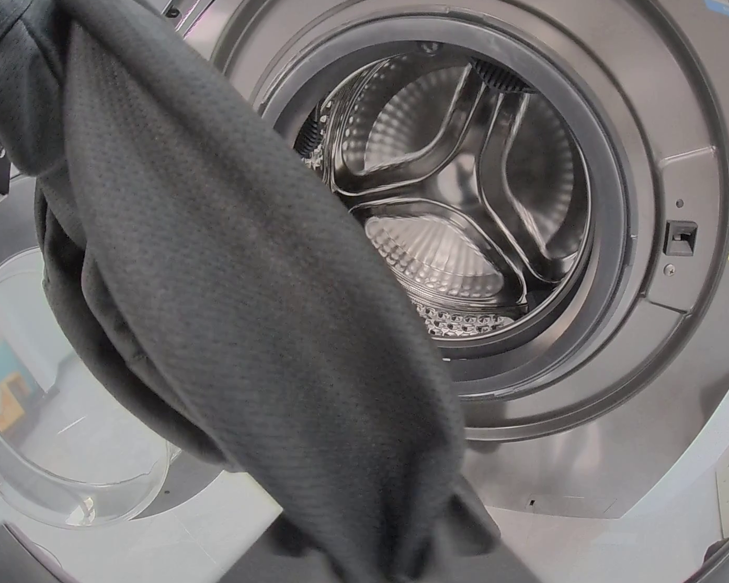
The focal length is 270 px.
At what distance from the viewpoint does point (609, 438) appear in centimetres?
18.1

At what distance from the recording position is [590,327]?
0.512 ft

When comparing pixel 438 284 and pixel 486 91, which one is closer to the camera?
pixel 486 91

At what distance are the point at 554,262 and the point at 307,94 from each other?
44.5 centimetres

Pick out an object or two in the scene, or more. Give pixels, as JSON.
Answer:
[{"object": "garment", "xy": [235, 307]}]

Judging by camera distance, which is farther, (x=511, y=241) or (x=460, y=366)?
(x=511, y=241)

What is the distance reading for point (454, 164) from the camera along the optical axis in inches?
15.52

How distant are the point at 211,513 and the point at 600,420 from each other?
0.760m

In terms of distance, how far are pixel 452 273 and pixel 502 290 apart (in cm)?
10.1

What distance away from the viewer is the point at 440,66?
34.9 cm

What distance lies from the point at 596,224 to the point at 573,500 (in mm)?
380

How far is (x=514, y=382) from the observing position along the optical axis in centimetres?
21.1

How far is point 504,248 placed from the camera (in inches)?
16.94

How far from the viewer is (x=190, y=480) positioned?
0.917 ft

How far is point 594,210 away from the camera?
13.5cm

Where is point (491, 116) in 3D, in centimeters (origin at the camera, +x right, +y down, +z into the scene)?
(18.3, -26.1, 33.9)

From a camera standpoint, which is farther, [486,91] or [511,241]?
[511,241]

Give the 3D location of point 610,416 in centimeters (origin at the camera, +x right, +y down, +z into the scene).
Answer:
(21.8, 10.7, 17.1)
